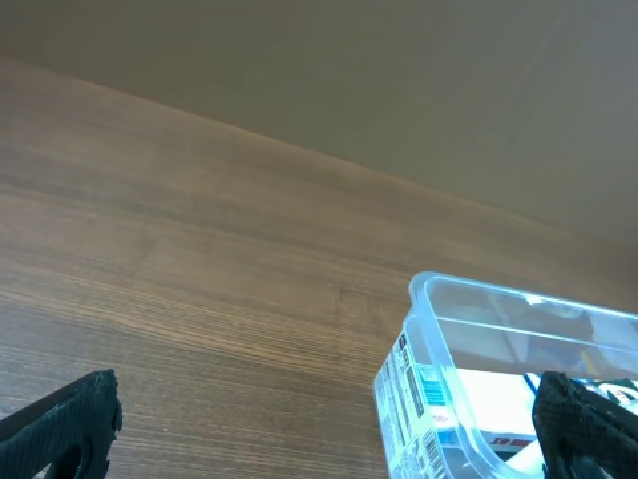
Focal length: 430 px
The real-world distance between the spot at pixel [189, 297] and the spot at pixel [181, 180] is approximately 172 mm.
From where the picture was taken, the spot at pixel [367, 386] is about 313 mm away.
Seen from the camera, the spot at pixel [371, 116] lies at a depth of 592 mm.
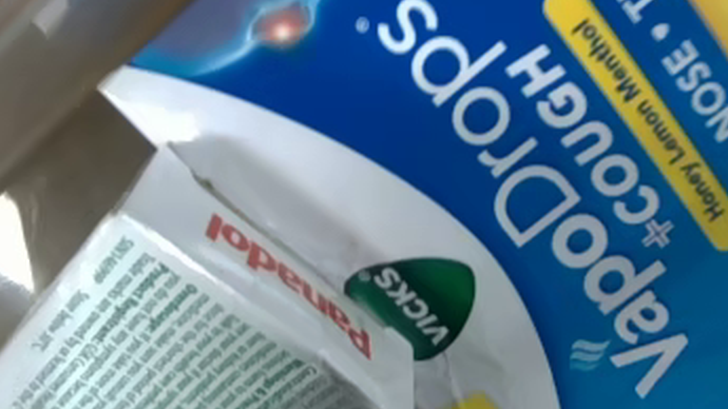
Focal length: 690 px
The real-world distance between the spot at pixel [604, 66] and the spot at pixel [294, 114] is approximately 41 mm.
From where the picture was taken, the spot at pixel [604, 66] is about 94 mm away.
Seen from the camera, the spot at pixel [627, 302] lies at a depth of 107 mm.
